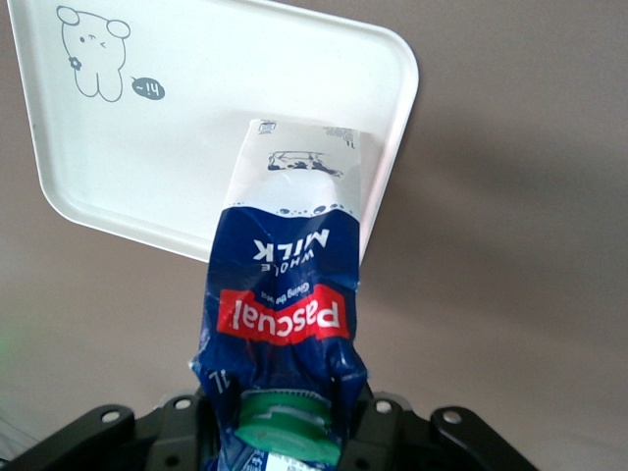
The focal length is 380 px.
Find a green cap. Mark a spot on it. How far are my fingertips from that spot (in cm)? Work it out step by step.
Where the fingertips would meet: at (291, 375), depth ≈ 16.4 cm
Green cap: at (287, 424), depth ≈ 11.4 cm
Forward = object depth - fingertip depth = 11.4 - 16.4 = -5.0 cm
Right of the fingertips ≈ 0.2 cm
Down from the fingertips ≈ -0.3 cm
Distance = sqrt(forward^2 + right^2 + down^2) = sqrt((-5.0)^2 + 0.2^2 + (-0.3)^2) = 5.0 cm
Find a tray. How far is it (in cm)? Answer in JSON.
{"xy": [144, 90], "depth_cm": 30.7}
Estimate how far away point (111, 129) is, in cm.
32.9
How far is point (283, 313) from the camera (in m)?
0.137
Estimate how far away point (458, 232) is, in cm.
31.0
